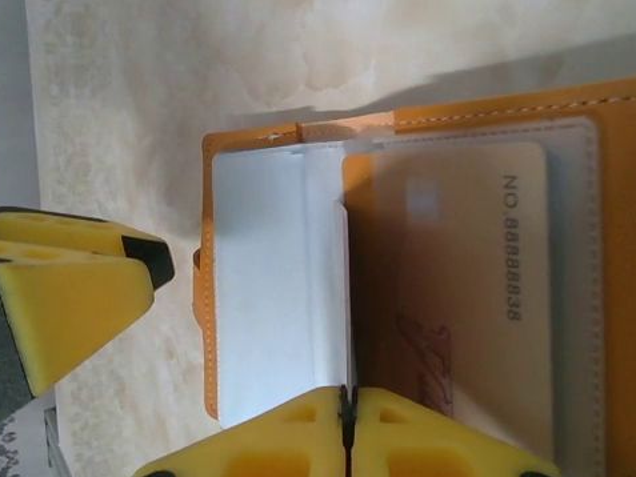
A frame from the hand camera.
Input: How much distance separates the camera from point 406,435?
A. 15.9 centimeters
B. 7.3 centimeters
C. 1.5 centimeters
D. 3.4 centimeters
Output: B. 7.3 centimeters
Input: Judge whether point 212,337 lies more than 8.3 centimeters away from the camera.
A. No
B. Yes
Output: B. Yes
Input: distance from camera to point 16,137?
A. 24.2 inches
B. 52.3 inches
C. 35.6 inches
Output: A. 24.2 inches
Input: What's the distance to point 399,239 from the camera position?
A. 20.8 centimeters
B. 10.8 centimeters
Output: B. 10.8 centimeters
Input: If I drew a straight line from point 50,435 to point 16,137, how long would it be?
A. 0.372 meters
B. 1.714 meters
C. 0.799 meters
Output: A. 0.372 meters
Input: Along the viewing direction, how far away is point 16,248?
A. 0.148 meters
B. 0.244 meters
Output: A. 0.148 meters
